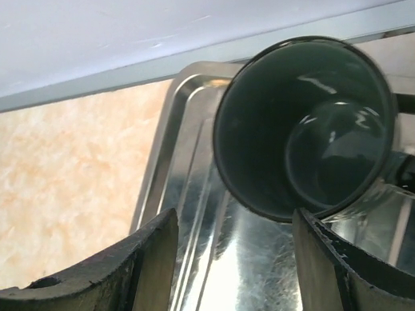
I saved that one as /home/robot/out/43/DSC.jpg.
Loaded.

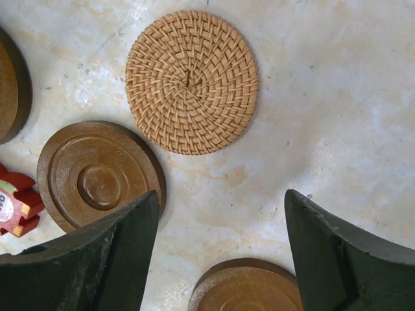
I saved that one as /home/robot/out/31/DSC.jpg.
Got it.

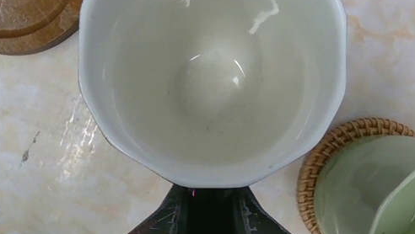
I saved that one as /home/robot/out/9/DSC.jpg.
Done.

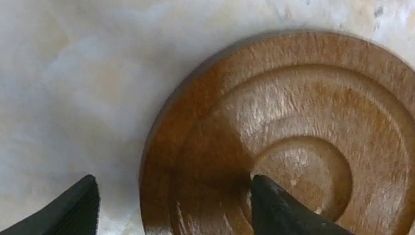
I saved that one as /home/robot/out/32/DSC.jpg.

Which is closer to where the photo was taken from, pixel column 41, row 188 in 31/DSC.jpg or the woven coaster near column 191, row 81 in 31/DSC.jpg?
the woven coaster near column 191, row 81 in 31/DSC.jpg

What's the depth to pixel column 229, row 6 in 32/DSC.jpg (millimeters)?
143 mm

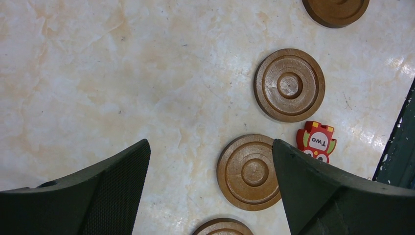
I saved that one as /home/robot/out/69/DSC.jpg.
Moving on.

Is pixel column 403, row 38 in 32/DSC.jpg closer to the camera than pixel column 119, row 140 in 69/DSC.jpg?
yes

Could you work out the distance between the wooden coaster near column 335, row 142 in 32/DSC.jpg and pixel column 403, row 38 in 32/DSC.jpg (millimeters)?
44 mm

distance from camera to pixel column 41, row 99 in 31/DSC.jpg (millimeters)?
236 mm

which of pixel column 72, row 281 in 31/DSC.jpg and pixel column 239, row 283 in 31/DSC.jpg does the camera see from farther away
pixel column 239, row 283 in 31/DSC.jpg

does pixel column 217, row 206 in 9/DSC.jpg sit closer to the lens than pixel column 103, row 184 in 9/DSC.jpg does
yes

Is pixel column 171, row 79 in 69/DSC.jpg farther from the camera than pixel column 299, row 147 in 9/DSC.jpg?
yes

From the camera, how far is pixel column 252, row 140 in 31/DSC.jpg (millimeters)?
204 mm

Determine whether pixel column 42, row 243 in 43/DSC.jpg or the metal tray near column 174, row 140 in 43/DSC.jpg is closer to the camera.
the metal tray near column 174, row 140 in 43/DSC.jpg

